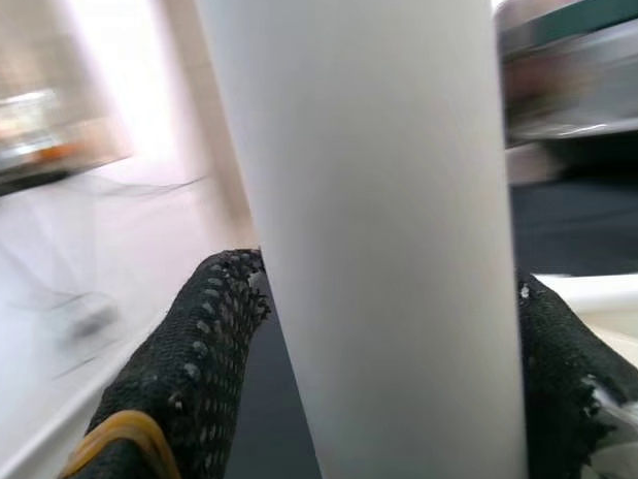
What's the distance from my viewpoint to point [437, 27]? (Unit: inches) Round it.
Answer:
About 2 in from the camera.
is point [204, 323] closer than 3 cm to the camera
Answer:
No
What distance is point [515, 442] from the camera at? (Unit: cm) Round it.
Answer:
Depth: 6 cm.
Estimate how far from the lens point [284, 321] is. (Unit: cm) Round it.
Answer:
Depth: 6 cm.
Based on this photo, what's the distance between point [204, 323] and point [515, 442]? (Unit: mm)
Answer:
Approximately 51 mm.
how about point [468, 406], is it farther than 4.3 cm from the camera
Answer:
Yes
